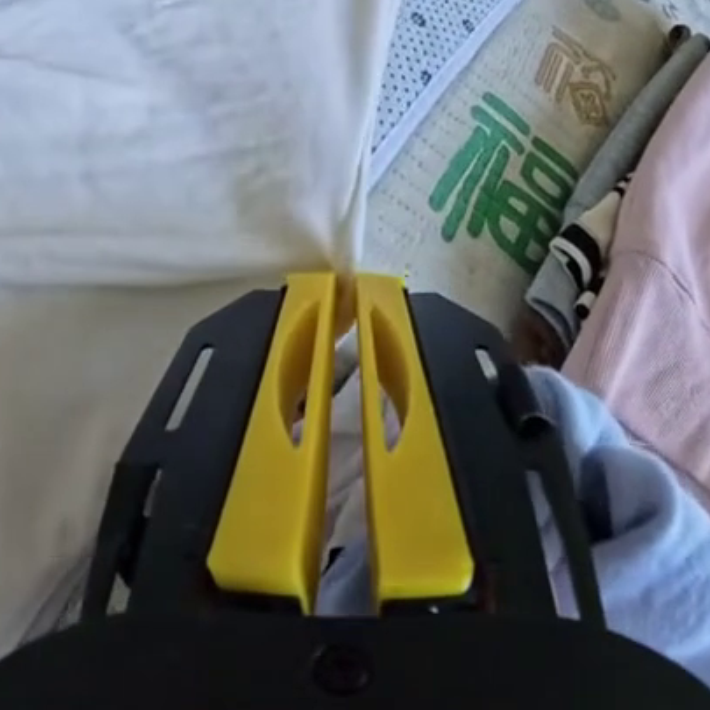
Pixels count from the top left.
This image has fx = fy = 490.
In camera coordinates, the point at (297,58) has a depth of 0.212 m.
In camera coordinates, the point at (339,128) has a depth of 0.216 m.
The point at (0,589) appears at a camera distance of 0.150 m.
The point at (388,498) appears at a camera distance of 0.072 m.
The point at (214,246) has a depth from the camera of 0.191 m.
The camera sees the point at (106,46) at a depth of 0.176 m.
